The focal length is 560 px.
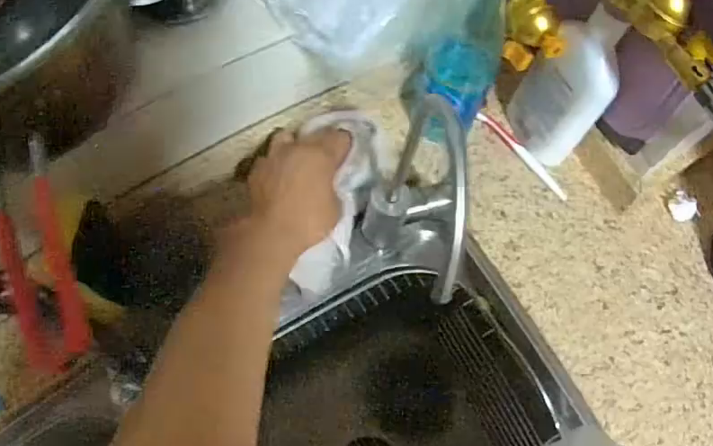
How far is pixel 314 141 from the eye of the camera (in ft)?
1.566

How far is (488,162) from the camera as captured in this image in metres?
0.565

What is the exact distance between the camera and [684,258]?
0.549 meters

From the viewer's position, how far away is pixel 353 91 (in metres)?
0.544

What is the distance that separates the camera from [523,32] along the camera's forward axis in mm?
469

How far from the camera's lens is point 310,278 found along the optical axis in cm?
52.1

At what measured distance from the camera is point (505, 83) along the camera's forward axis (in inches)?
24.21

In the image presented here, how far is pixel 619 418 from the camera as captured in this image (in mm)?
468
